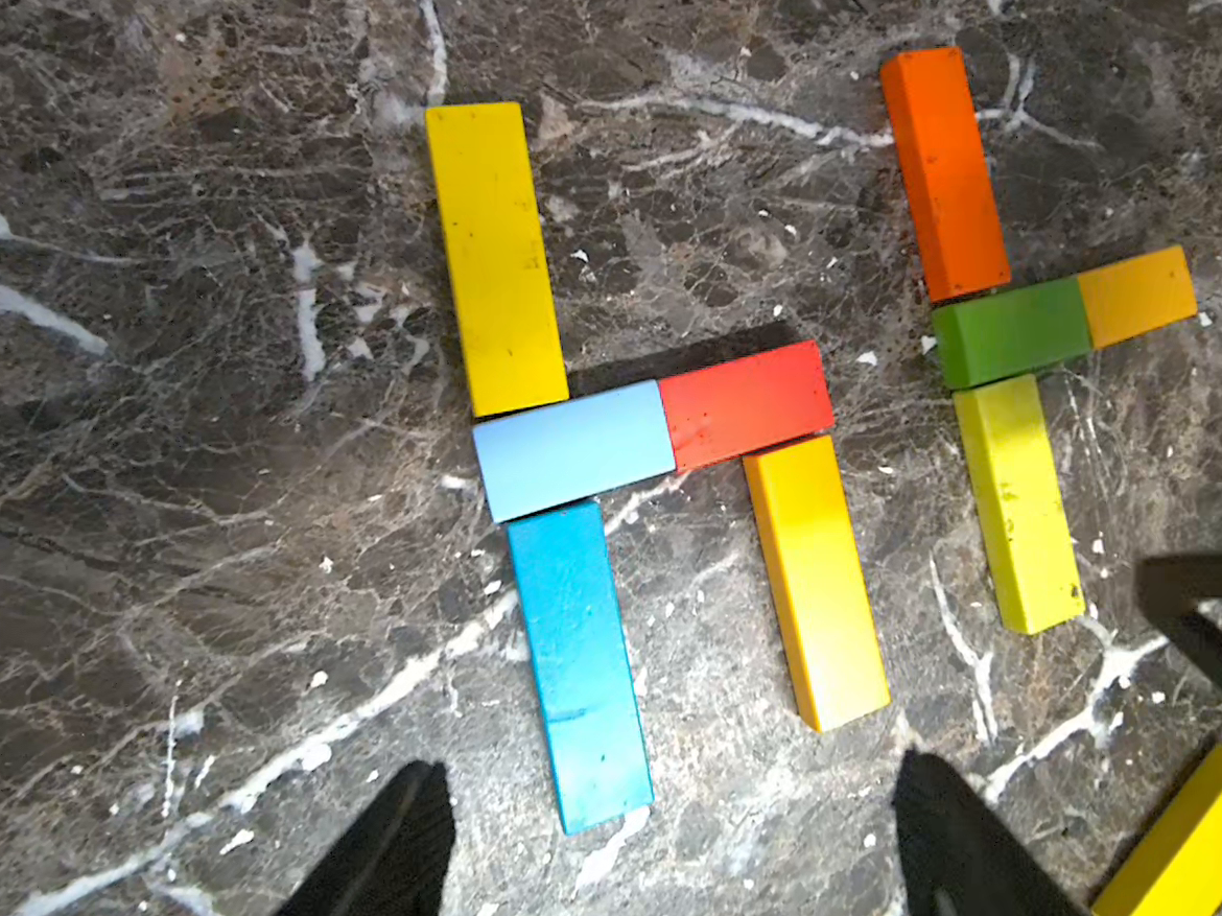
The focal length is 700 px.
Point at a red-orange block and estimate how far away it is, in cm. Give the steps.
Location: (926, 91)
Endpoints: (904, 181), (986, 163)
Size in the image = sqrt((986 - 904)^2 + (181 - 163)^2) = 84 px
Real size: about 3.3 cm
Depth = focal length * real size / size in the image = 700 * 3.3 / 84 = 27.5 cm
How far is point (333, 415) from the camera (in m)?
0.21
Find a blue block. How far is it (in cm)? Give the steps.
Location: (558, 540)
Endpoints: (535, 676), (627, 658)
Size in the image = sqrt((627 - 535)^2 + (676 - 658)^2) = 94 px
Real size: about 2.8 cm
Depth = focal length * real size / size in the image = 700 * 2.8 / 94 = 20.9 cm
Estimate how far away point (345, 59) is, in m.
0.22
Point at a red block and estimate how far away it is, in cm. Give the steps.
Location: (746, 404)
Endpoints: (735, 361), (759, 449)
Size in the image = sqrt((759 - 735)^2 + (449 - 361)^2) = 91 px
Real size: about 2.9 cm
Depth = focal length * real size / size in the image = 700 * 2.9 / 91 = 22.3 cm
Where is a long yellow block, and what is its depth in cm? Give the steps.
Location: (516, 370)
Endpoints: (470, 106), (522, 408)
Size in the image = sqrt((522 - 470)^2 + (408 - 106)^2) = 306 px
Real size: about 8.9 cm
Depth = focal length * real size / size in the image = 700 * 8.9 / 306 = 20.4 cm
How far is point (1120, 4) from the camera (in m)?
0.32
